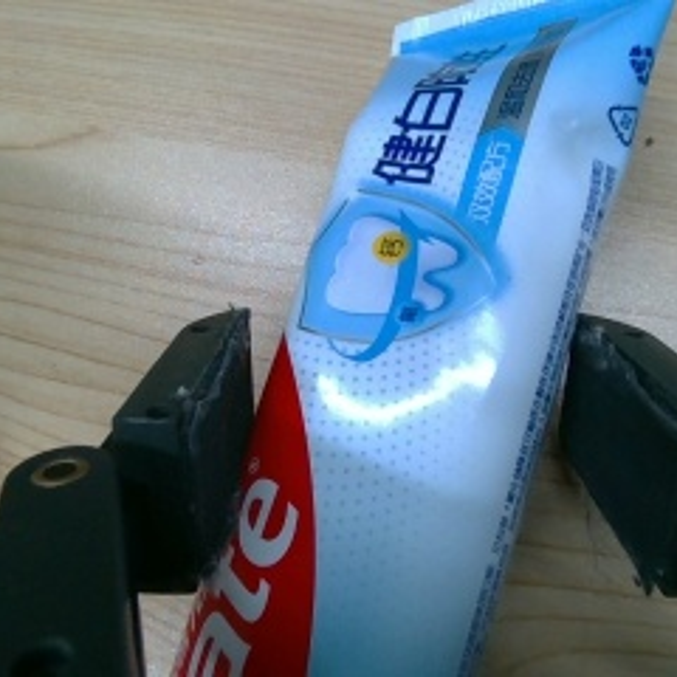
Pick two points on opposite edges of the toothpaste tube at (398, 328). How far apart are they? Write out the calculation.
True size ≈ 4.1 cm
Edge pixels: (297, 298), (559, 378)
Size in the image = √((559 - 297)² + (378 - 298)²) = 274 px
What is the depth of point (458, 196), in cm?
9.5
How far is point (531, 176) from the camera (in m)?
0.094
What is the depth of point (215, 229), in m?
0.130
